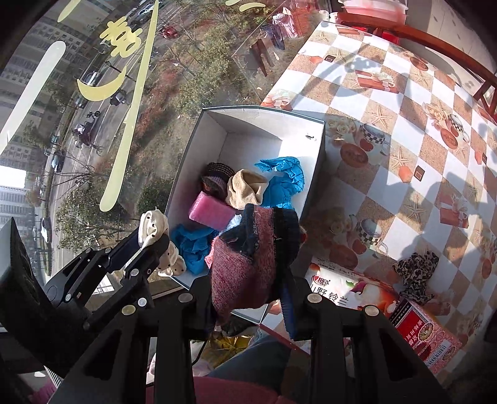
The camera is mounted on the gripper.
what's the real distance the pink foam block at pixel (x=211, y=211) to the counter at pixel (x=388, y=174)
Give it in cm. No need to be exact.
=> 31
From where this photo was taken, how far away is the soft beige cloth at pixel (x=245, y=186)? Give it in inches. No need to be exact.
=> 11
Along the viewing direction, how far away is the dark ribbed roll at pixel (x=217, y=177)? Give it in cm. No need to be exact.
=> 32
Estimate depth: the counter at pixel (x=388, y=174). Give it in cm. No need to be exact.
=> 26
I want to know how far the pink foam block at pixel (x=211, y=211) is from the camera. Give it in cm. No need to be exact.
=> 31
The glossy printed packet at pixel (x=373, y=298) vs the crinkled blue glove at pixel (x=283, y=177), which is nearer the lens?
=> glossy printed packet
